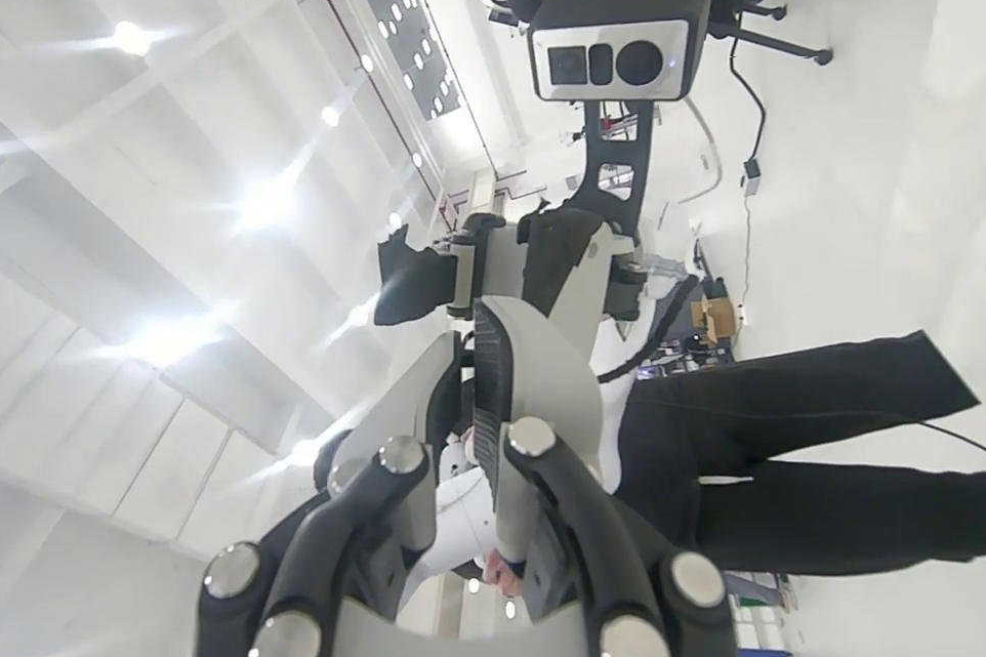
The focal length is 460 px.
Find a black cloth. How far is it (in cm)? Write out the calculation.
Position in the image: (724, 420)
Edges: (837, 345), (852, 573)
Span in pixels = √((852 - 837)² + (573 - 345)²) = 228 px
Actual span ≈ 34.4 cm
Distance = focal length · actual span / span in pixels = 460 · 34.4 / 228 = 69.4 cm
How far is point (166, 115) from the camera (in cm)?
422.0
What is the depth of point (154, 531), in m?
3.911
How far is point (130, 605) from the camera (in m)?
3.657
